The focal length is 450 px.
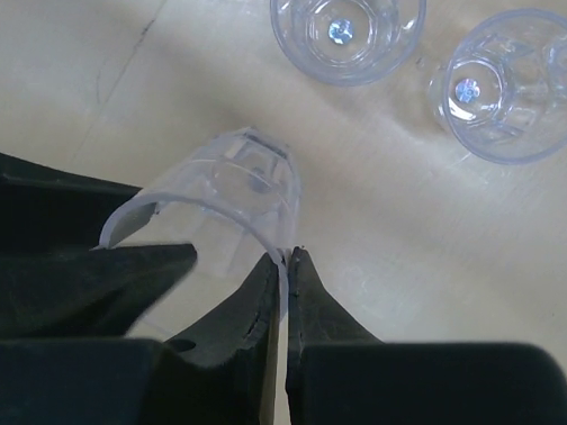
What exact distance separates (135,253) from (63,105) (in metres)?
0.18

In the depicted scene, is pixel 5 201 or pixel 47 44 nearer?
pixel 5 201

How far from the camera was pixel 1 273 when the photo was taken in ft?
0.29

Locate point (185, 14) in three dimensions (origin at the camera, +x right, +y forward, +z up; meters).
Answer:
(-0.055, 0.250, 0.112)

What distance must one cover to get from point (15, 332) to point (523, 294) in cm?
27.8

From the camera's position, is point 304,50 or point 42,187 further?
point 304,50

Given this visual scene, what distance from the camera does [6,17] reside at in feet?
0.85

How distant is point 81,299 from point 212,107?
177 millimetres

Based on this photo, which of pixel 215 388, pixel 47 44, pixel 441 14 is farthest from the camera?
pixel 47 44

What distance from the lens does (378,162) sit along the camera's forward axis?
261mm

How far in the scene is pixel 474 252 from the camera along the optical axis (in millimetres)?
270

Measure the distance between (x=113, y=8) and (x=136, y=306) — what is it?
0.625ft

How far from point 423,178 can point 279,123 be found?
9.1 cm

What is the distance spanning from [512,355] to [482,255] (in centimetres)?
26.0

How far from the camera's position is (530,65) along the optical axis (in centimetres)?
23.8

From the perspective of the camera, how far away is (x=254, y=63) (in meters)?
0.25

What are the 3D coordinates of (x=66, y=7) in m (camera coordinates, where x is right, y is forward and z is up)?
(-0.124, 0.256, 0.118)

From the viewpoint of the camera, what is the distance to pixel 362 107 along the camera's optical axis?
0.834ft

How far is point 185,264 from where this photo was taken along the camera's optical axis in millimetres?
153

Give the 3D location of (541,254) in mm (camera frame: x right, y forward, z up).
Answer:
(159, 266, -26)

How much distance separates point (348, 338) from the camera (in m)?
0.08

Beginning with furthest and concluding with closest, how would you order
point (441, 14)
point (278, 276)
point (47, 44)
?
point (47, 44), point (441, 14), point (278, 276)
